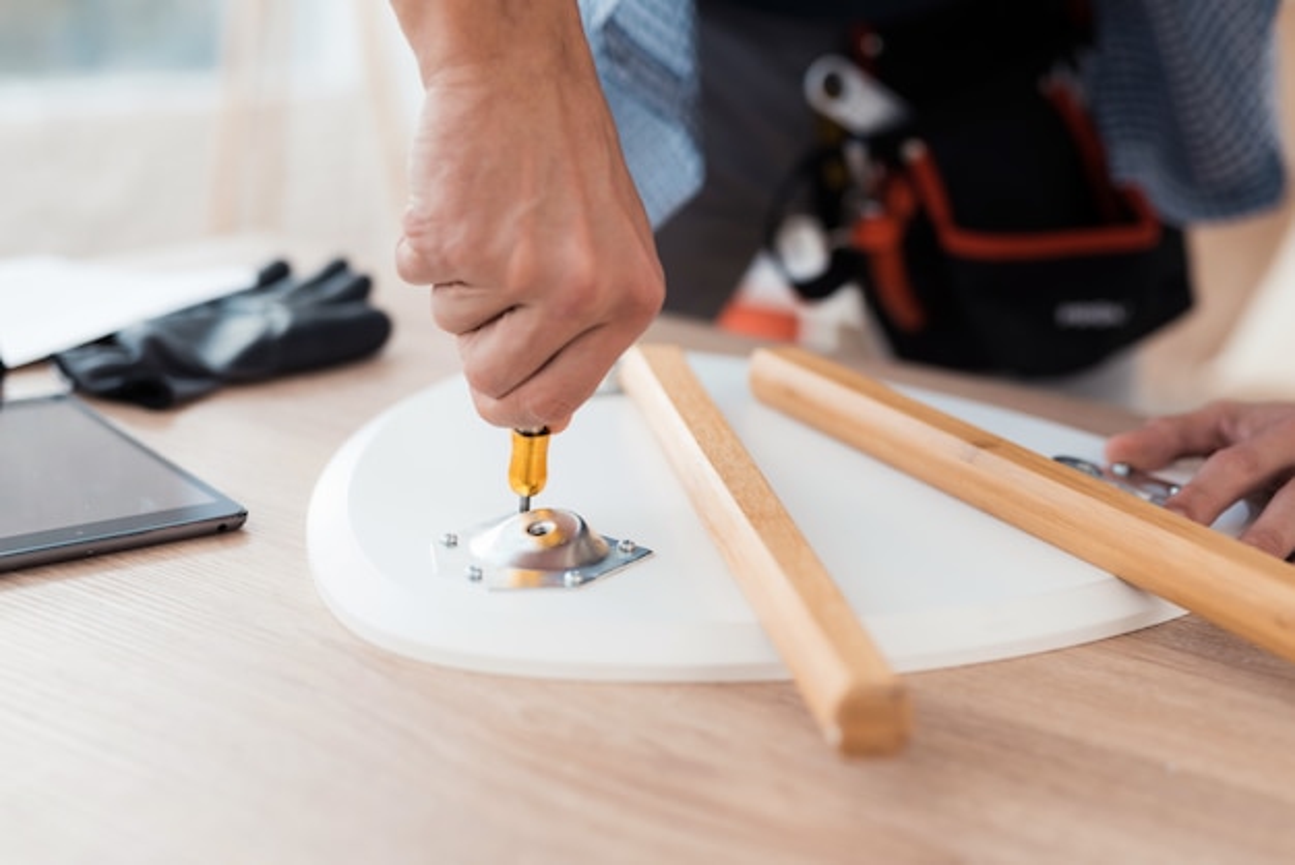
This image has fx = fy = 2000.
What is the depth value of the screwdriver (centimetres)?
88.1
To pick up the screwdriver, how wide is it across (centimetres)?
1.7
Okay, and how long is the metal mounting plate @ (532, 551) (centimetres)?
9.5
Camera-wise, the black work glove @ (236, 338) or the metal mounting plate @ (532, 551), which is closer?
metal mounting plate
